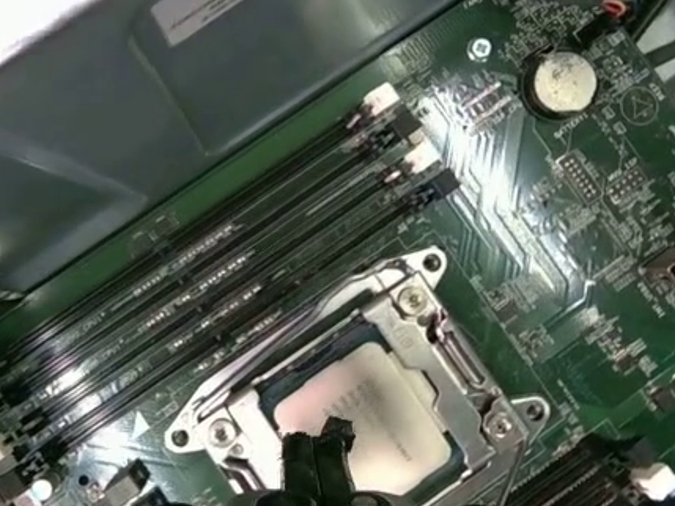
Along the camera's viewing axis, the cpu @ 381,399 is 19cm out.
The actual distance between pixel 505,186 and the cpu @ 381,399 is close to 8cm.
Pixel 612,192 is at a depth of 21cm.
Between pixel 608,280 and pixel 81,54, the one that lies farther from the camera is pixel 608,280.
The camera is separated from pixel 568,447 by 21cm.
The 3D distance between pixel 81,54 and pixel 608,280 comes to 18cm.
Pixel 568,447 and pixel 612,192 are 8cm apart.
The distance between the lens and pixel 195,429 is 19cm.
